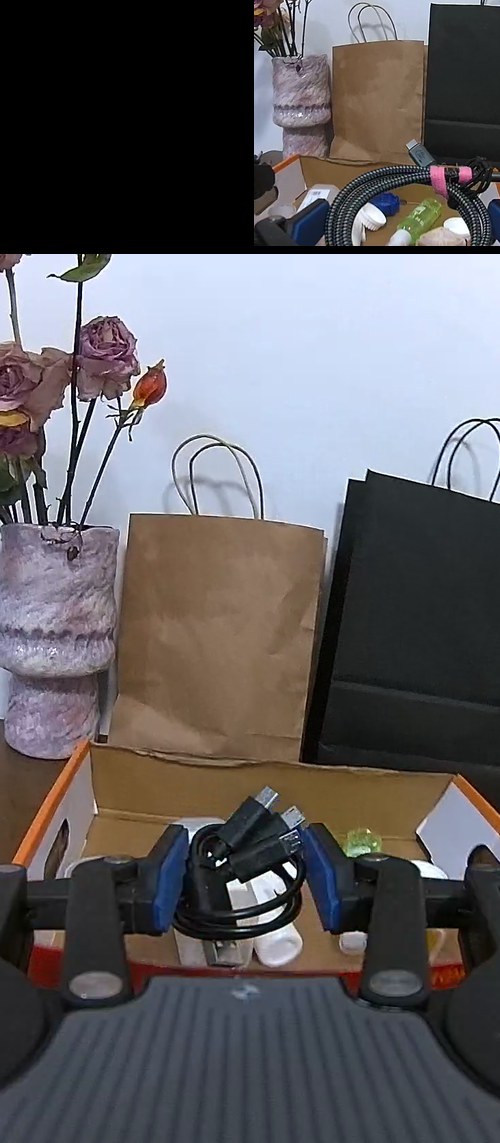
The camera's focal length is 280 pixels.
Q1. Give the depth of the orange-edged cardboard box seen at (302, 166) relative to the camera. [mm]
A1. It's 479 mm away.

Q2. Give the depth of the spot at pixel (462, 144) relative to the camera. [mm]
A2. It's 458 mm away.

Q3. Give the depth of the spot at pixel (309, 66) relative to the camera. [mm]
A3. It's 554 mm away.

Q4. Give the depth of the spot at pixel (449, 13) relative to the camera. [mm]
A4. It's 434 mm away.

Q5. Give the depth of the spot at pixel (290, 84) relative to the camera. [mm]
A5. It's 551 mm away.

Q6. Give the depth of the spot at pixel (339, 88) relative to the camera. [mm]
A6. It's 599 mm away.

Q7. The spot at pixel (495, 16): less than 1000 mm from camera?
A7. Yes.

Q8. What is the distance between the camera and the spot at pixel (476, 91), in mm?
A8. Roughly 437 mm.

